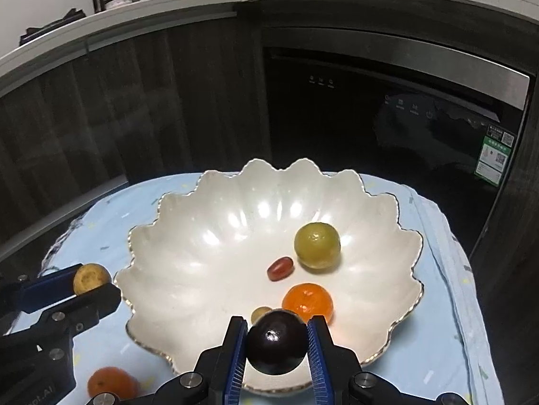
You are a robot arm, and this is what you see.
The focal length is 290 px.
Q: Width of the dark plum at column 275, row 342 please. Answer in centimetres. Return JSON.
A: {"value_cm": 2.7}
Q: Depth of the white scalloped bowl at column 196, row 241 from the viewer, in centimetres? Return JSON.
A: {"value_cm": 33.8}
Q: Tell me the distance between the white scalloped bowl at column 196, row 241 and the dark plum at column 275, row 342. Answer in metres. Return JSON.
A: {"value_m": 0.253}
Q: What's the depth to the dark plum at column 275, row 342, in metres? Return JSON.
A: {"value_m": 0.107}
